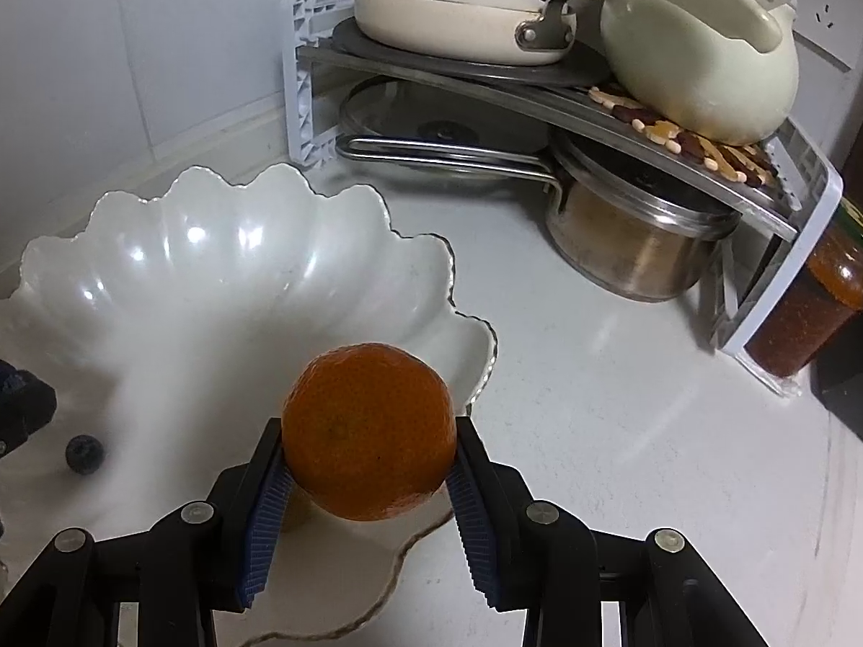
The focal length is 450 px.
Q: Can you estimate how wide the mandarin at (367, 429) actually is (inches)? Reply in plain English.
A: To fit around the mandarin at (367, 429), the fingers should spread 1.6 in.
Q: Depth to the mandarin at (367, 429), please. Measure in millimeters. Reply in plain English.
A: The mandarin at (367, 429) is at a depth of 92 mm.
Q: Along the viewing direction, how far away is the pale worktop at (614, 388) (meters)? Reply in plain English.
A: The distance from the camera to the pale worktop at (614, 388) is 0.246 m.
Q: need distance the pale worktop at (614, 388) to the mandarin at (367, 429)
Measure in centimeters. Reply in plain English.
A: In the real scene, the pale worktop at (614, 388) and the mandarin at (367, 429) are separated by 21.9 cm, point to point.
